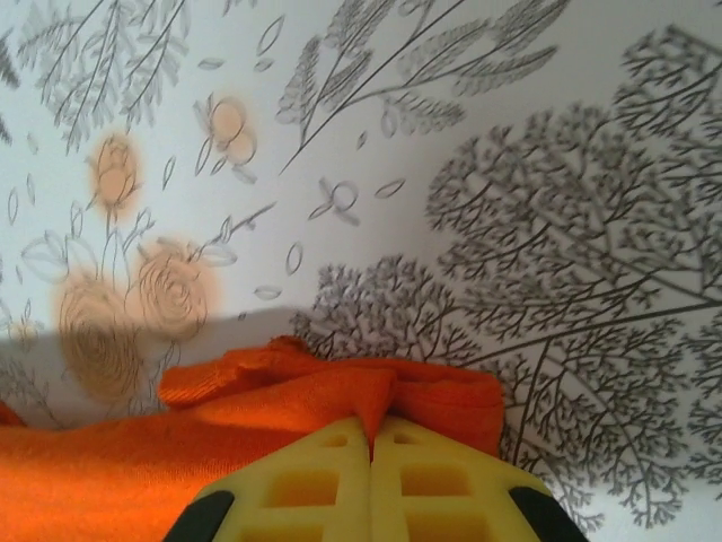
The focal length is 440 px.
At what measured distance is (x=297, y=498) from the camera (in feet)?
0.236

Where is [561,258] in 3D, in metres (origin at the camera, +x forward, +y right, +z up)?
(0.080, 0.036, 0.002)

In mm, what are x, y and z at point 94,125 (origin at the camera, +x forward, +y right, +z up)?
(127, -79, 42)

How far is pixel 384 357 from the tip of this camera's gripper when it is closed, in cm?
1.8

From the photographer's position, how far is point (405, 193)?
0.298ft

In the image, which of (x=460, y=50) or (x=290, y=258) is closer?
(x=460, y=50)

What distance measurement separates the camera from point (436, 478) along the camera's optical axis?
7.1cm

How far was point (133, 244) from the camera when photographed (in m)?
0.129

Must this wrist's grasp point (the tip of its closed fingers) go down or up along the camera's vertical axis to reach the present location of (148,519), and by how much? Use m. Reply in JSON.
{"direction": "down", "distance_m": 0.033}

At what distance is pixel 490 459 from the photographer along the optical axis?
71mm

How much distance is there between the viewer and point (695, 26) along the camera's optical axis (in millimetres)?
67

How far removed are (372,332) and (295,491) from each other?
1.50 inches

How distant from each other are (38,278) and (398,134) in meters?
0.140

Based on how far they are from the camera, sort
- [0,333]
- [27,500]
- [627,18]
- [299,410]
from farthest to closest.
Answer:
[0,333], [27,500], [299,410], [627,18]

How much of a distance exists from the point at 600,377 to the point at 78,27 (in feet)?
0.520

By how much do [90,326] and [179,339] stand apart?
0.041 meters

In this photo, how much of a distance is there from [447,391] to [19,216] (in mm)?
156

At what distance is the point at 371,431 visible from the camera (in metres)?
0.082

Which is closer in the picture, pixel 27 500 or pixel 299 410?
pixel 299 410

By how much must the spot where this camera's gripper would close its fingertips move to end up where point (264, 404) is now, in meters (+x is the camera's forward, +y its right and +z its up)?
(0.009, -0.025, 0.004)

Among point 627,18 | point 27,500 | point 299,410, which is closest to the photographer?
point 627,18

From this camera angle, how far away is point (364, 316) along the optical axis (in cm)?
10.0

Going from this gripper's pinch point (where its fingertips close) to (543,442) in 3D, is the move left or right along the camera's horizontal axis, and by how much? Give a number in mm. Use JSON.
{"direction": "right", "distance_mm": 35}

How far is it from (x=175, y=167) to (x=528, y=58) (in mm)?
89

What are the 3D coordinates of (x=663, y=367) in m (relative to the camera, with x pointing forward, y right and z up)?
(0.076, 0.053, -0.017)

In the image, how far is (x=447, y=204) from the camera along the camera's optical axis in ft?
0.288
